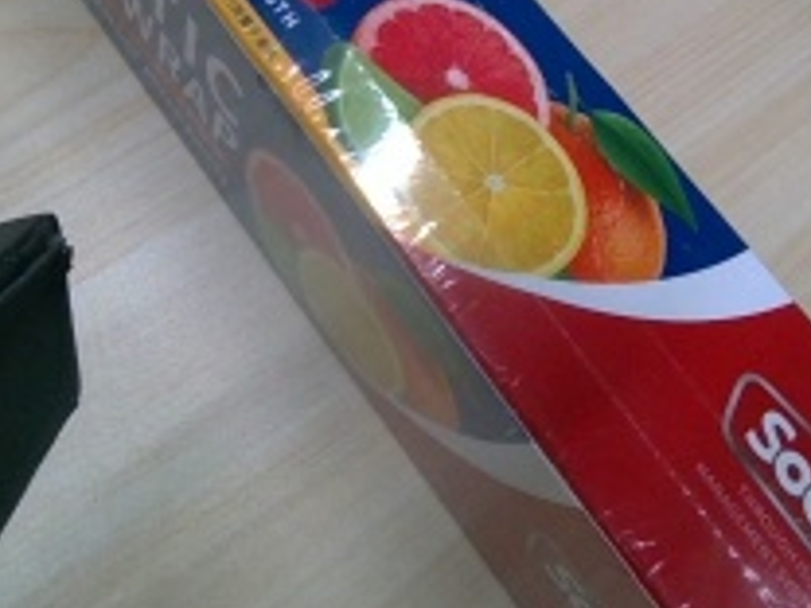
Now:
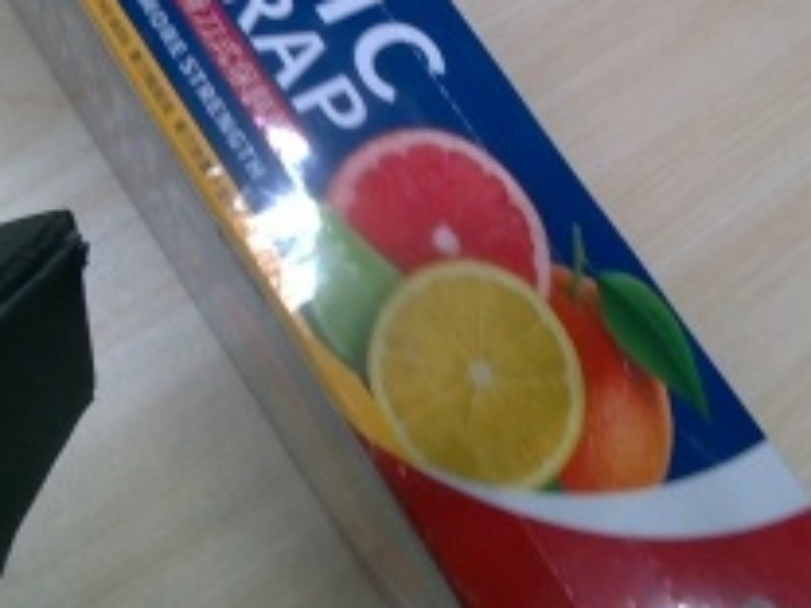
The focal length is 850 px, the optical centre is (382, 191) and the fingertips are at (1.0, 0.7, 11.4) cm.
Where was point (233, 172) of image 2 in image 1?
[270, 24]
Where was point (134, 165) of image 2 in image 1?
[170, 63]
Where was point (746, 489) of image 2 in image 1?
[734, 285]
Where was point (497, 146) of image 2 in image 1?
[495, 8]
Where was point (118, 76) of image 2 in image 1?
out of view
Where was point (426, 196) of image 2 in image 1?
[438, 44]
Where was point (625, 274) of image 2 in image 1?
[614, 113]
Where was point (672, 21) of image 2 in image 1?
out of view
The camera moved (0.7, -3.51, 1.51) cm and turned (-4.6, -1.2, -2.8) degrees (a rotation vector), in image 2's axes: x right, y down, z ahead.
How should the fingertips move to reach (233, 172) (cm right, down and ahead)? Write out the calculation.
Same point in image 1: (270, 24)
Lens distortion: small
Without the rotation = (270, 24) rotated by (4.6, 1.2, 2.8) degrees = (296, -53)
Shift in y = -53 − 172 = -225 px
Pixels from centre = -53 − 191 = -244 px
Depth = (focal length × move down − pixels from centre × move ahead) ÷ shift = (850 × (-3.51) − (-244) × 1.51) ÷ (-225) = (-2983.5 − (-368.44)) ÷ (-225) = -2615.06 ÷ (-225) = 11.6 cm
Right of the camera = (x − centre x) × depth ÷ focal length = (233 − 382) × 11.6 ÷ 850 = -2.0 cm
Down from the camera = (y − centre y) × depth ÷ focal length = (172 − 191) × 11.6 ÷ 850 = -0.3 cm
From the fingertips = (right, down, depth) − fingertips = (-2.0, -0.3, 11.6) − (1.0, 0.7, 11.4) = (-3.0, -1.0, 0.2) cm
Between the fingers? maybe
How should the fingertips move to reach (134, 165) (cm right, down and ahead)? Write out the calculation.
Same point in image 1: (170, 63)
Lens distortion: small
Without the rotation = (170, 63) rotated by (4.6, 1.2, 2.8) degrees = (194, -17)
Shift in y = -17 − 165 = -182 px
Pixels from centre = -17 − 191 = -208 px
Depth = (focal length × move down − pixels from centre × move ahead) ÷ shift = (850 × (-3.51) − (-208) × 1.51) ÷ (-182) = (-2983.5 − (-314.08)) ÷ (-182) = -2669.42 ÷ (-182) = 14.7 cm
Right of the camera = (x − centre x) × depth ÷ focal length = (134 − 382) × 14.7 ÷ 850 = -4.3 cm
Down from the camera = (y − centre y) × depth ÷ focal length = (165 − 191) × 14.7 ÷ 850 = -0.4 cm
From the fingertips = (right, down, depth) − fingertips = (-4.3, -0.4, 14.7) − (1.0, 0.7, 11.4) = (-5.3, -1.1, 3.3) cm
Between the fingers? no
